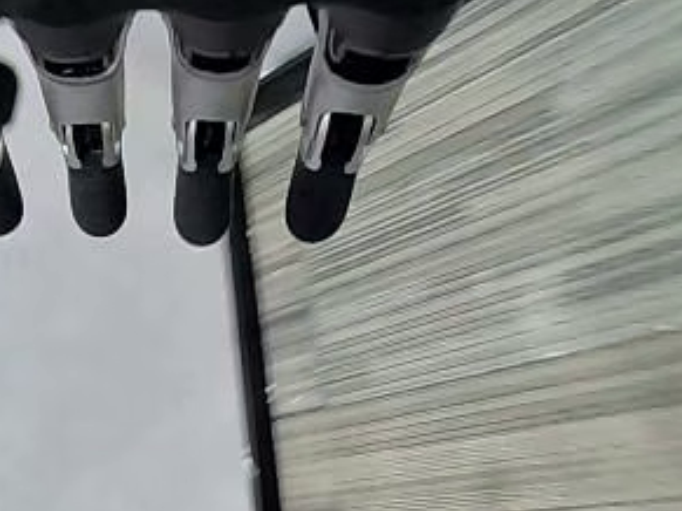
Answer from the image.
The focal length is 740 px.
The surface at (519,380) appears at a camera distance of 75.5 centimetres.
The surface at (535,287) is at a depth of 77.5 centimetres.
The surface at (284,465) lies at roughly 84.9 centimetres from the camera.
